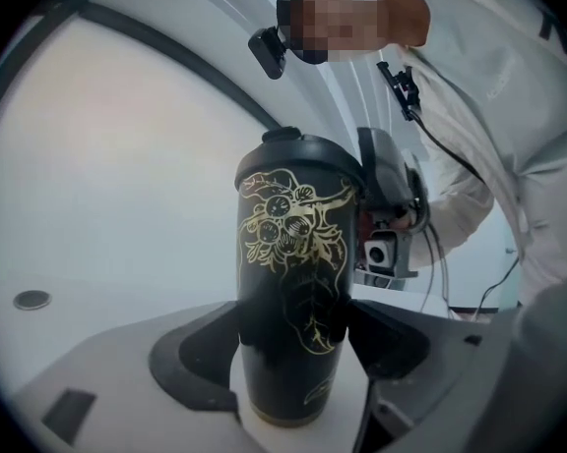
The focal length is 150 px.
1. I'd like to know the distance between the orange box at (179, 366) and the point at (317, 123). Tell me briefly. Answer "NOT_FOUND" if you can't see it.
NOT_FOUND
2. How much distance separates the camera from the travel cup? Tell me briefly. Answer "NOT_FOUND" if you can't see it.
It's 8.1 centimeters away.
